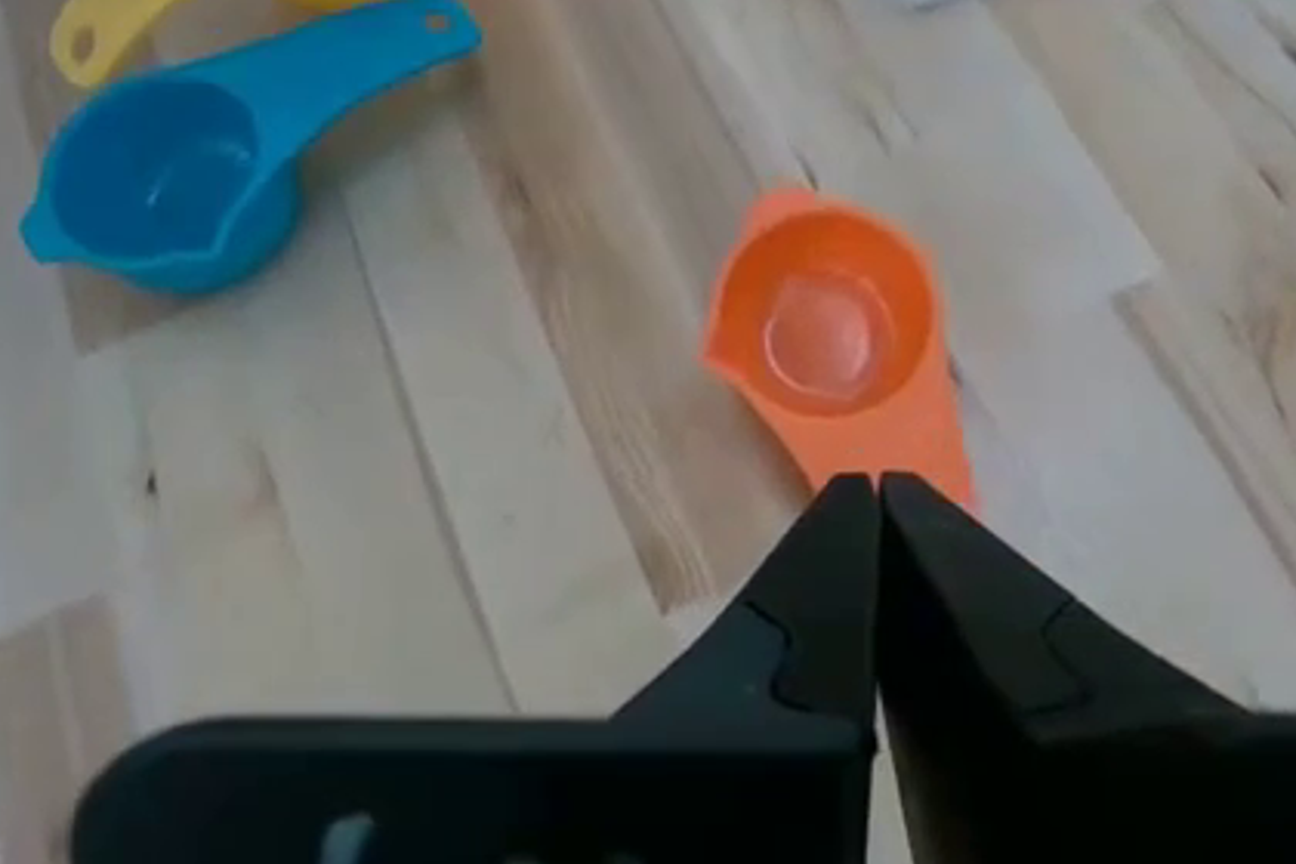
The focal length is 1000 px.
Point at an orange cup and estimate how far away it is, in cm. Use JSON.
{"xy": [822, 344], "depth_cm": 28.5}
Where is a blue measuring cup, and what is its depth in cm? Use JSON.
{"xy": [165, 205], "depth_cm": 30.0}
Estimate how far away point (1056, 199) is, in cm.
30.9
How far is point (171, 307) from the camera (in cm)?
30.8
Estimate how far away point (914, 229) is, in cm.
30.7
